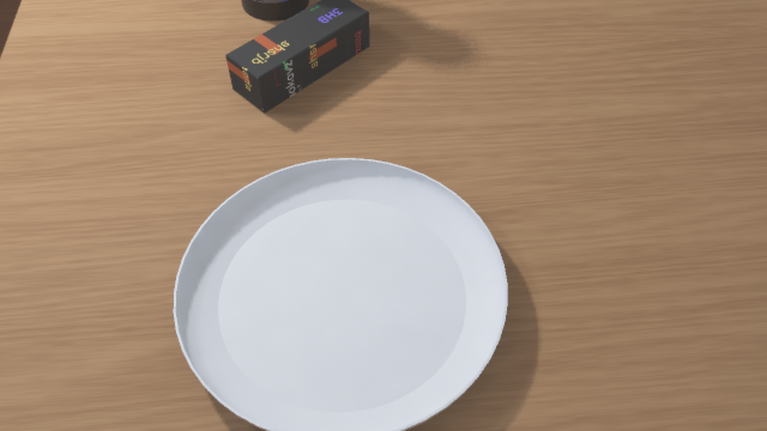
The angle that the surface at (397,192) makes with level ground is 24 degrees.
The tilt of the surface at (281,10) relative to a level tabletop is 90 degrees.
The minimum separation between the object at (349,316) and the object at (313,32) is 6.3 cm.
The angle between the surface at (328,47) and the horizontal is 90 degrees.
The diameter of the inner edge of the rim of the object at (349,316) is 16.0 cm.
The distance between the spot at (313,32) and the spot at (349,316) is 19.3 cm.
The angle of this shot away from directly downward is 38 degrees.
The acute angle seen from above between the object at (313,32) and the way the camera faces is 45 degrees.
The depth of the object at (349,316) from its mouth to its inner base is 1.4 cm.
